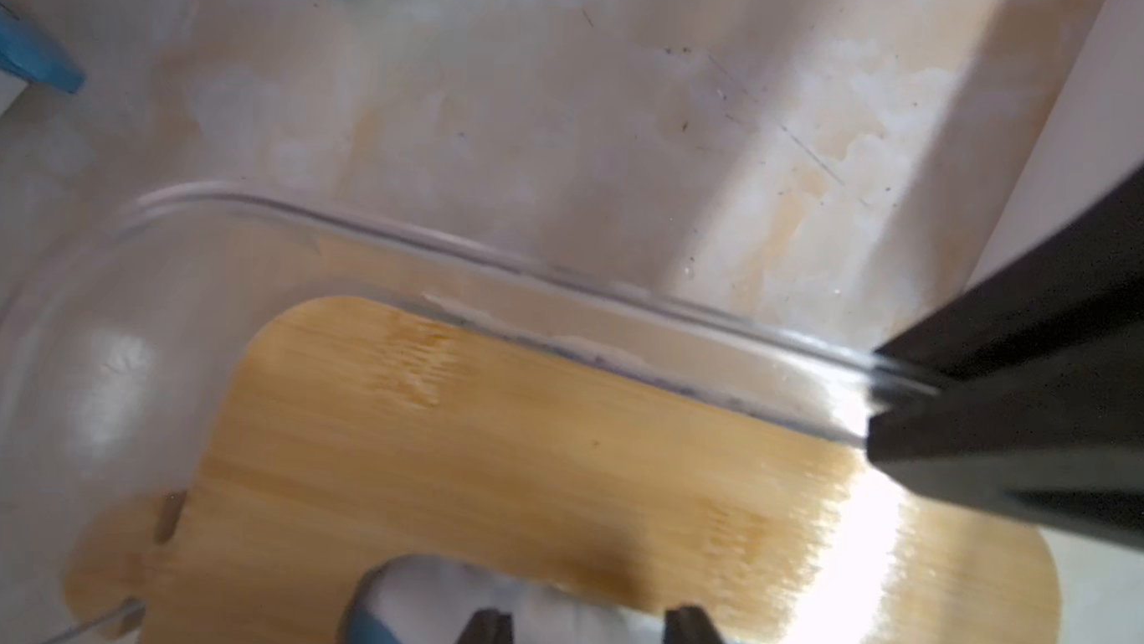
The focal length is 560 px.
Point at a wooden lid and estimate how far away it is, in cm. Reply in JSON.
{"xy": [510, 454], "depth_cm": 10.1}
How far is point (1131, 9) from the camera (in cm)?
16.7
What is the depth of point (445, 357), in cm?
10.0
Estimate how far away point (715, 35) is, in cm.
17.6
